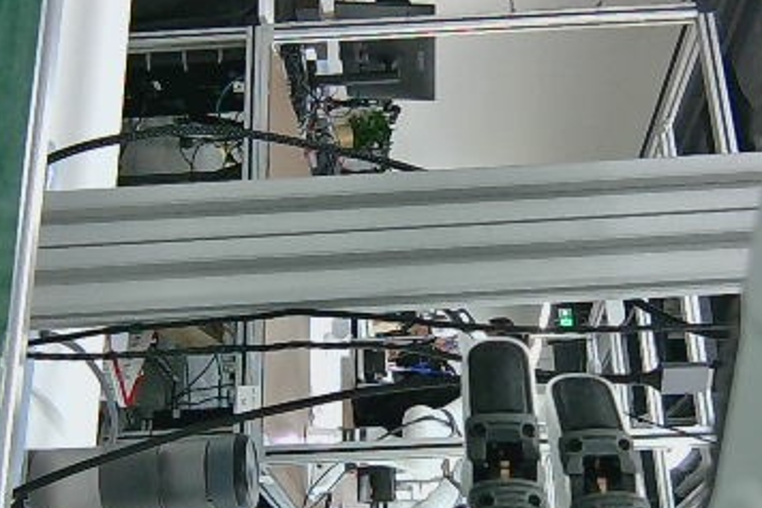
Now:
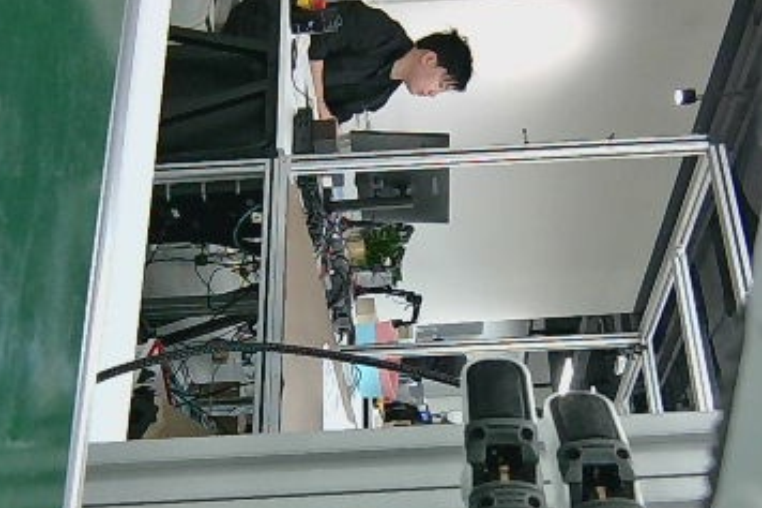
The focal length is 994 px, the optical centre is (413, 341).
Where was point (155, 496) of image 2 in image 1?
[120, 237]
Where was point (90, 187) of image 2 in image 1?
out of view
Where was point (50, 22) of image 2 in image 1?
out of view
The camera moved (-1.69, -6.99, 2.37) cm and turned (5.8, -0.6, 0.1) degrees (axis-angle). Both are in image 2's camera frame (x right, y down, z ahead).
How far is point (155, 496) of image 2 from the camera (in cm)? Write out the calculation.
In image 1: (120, 237)
Lens distortion: small
Corrected for the turn = (120, 237) rotated by (-5.8, 0.6, -0.1) degrees = (133, 339)
Parallax in y = 339 - 496 = -157 px
Pixels from centre = 339 - 341 = -2 px
Depth = (focal length · move down - pixels from centre · move ahead) / parallax = (994 · (-6.99) - (-2) · 2.37) / (-157) = (-6948.06 - (-4.74)) / (-157) = -6943.32 / (-157) = 44.2 cm
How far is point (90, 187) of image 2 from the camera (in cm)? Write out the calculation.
In image 1: out of view, so can't triangulate
Estimated depth ≈ 32.1 cm
